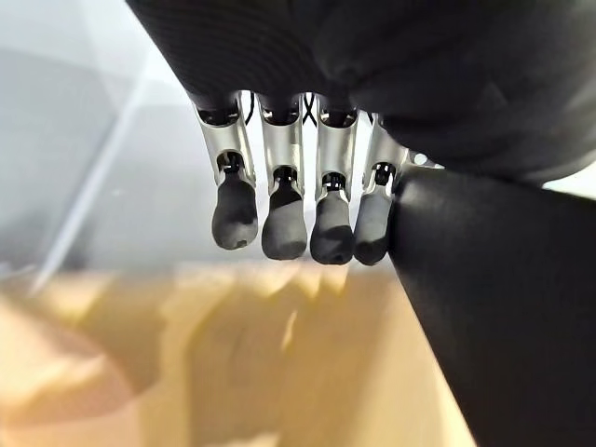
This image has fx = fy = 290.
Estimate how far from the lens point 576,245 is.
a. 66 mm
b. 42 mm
b. 42 mm
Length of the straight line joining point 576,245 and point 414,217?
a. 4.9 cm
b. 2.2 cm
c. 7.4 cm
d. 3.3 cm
a. 4.9 cm
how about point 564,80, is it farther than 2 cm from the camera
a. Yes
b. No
a. Yes
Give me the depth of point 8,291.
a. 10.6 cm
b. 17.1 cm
b. 17.1 cm
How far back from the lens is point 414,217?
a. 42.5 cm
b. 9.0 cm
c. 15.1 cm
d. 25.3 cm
b. 9.0 cm
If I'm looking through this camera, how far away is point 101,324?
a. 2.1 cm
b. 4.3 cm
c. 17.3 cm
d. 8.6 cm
c. 17.3 cm
